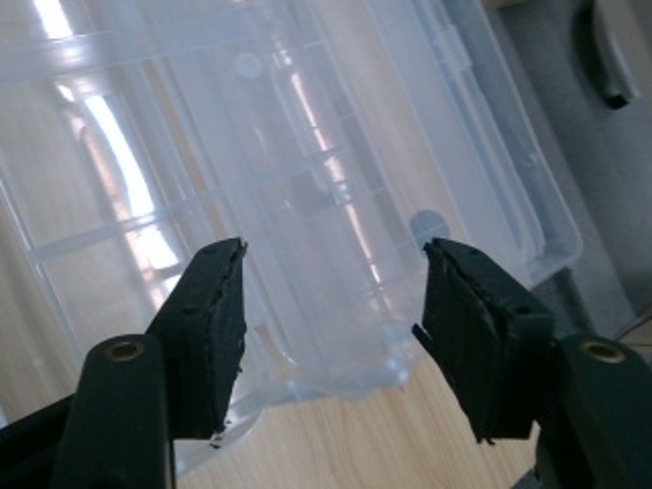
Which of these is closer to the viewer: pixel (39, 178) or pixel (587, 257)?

pixel (39, 178)

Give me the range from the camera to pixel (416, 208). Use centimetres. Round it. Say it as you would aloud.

forty-one centimetres

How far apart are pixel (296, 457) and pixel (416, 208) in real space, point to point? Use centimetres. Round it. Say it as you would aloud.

twenty-three centimetres

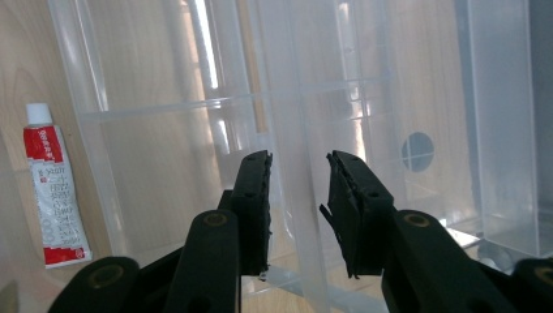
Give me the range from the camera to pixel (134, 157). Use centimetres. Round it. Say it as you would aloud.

twenty-five centimetres

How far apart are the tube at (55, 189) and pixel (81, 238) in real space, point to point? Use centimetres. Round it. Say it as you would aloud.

four centimetres

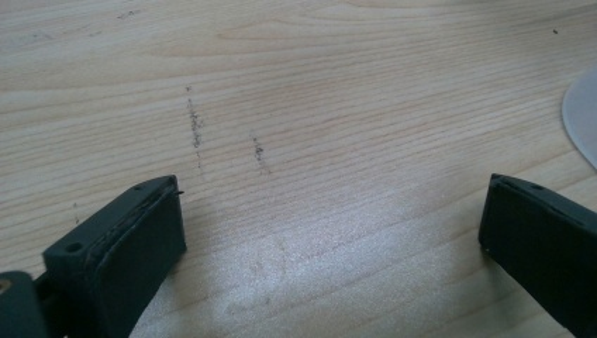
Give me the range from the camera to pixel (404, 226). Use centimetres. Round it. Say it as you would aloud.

ten centimetres

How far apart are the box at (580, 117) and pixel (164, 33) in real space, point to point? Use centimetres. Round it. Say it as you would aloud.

eighteen centimetres

